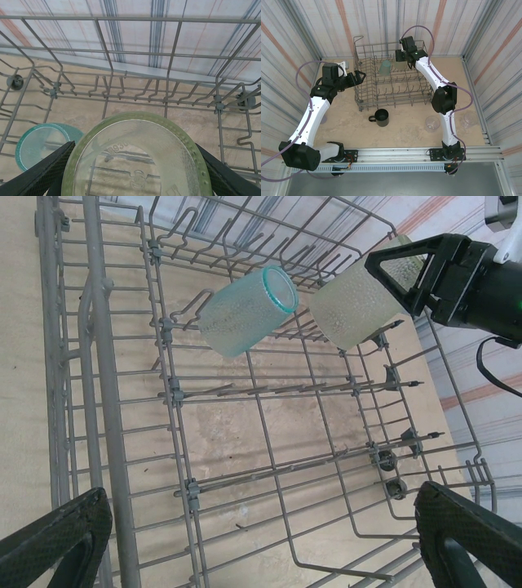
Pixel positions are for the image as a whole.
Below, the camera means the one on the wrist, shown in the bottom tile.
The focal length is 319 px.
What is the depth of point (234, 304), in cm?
33.4
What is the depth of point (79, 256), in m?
0.376
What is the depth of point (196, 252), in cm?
47.4
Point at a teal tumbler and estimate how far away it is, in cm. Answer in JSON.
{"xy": [245, 310], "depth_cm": 33.1}
